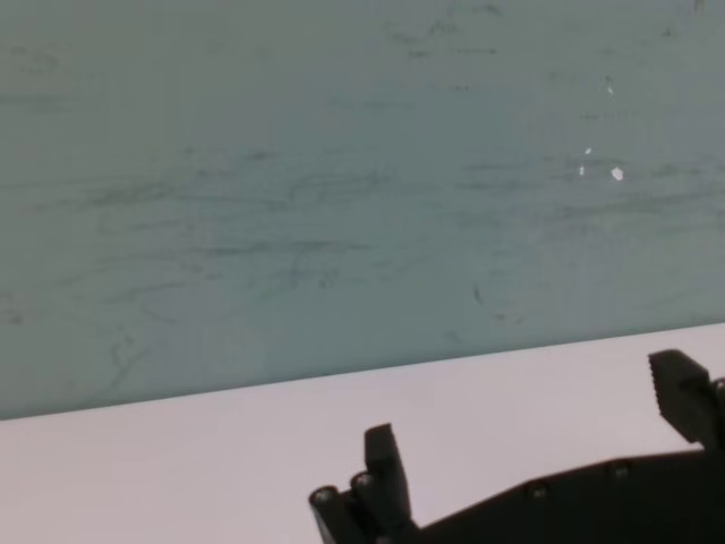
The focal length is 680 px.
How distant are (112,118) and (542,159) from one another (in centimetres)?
28.6

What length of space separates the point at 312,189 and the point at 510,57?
0.519 ft

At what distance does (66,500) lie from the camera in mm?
372

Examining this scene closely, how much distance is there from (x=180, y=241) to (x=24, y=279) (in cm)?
10.4

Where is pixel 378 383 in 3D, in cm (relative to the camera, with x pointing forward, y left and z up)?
(47.7, -0.6, -7.0)

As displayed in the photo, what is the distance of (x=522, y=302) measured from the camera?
19.88 inches

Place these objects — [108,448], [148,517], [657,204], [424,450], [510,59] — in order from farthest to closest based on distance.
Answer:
1. [657,204]
2. [510,59]
3. [108,448]
4. [424,450]
5. [148,517]

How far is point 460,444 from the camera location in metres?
0.389

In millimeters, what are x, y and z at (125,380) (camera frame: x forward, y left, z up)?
(483, 173, -67)

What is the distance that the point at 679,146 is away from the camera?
19.18 inches

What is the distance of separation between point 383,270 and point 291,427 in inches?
5.09

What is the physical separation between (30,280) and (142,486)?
0.170 metres

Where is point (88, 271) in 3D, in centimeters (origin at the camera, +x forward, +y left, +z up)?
(45.8, 18.8, 0.9)

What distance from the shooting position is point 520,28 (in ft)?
1.477

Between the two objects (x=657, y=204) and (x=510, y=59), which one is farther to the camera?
(x=657, y=204)

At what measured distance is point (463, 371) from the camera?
1.588 ft

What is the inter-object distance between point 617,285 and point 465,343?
122 millimetres

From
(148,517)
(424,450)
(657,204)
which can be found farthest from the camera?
(657,204)

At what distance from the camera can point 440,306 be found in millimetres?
497

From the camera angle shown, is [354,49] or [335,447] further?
[354,49]

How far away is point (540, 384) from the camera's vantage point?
0.454m

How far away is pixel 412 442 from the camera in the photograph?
0.397 metres

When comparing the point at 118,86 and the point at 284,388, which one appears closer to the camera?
the point at 118,86
